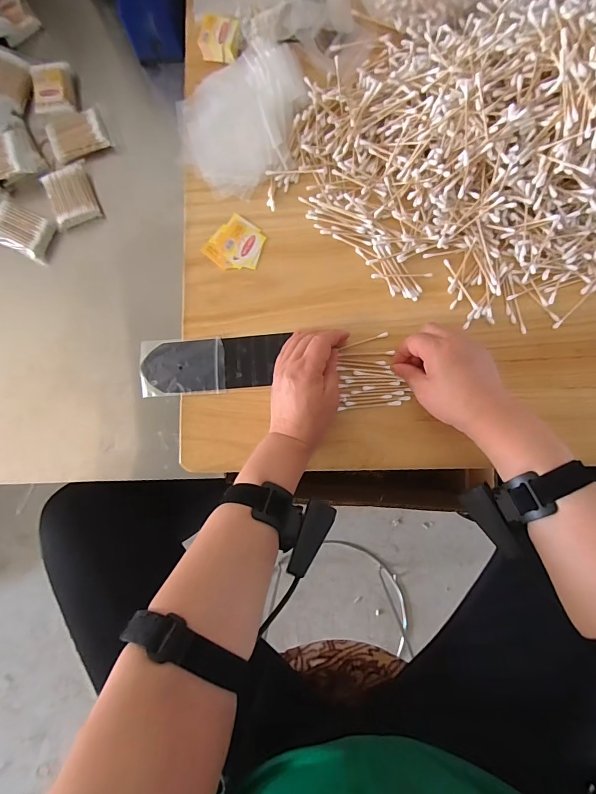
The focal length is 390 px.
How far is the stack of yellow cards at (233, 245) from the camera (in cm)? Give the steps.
Edge pixels: (254, 224), (220, 269)
True span ≈ 6.8 cm
Span in pixels = √((254 − 220)² + (269 − 224)²) = 56 px
Depth = focal length × true span ÷ span in pixels = 390 × 6.8 ÷ 56 = 47.4 cm
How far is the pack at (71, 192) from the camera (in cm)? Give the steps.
Edge pixels: (61, 167), (83, 224)
True span ≈ 8.3 cm
Span in pixels = √((83 − 61)² + (224 − 167)²) = 61 px
Depth = focal length × true span ÷ span in pixels = 390 × 8.3 ÷ 61 = 53.1 cm
